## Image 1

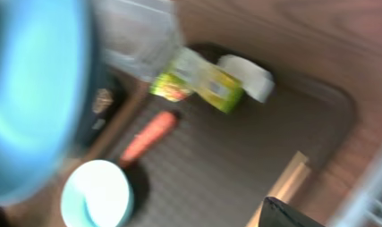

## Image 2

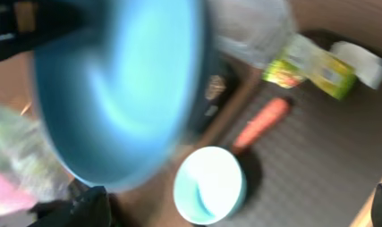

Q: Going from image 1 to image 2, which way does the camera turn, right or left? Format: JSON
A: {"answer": "left"}
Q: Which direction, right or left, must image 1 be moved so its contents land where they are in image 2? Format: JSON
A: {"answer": "right"}
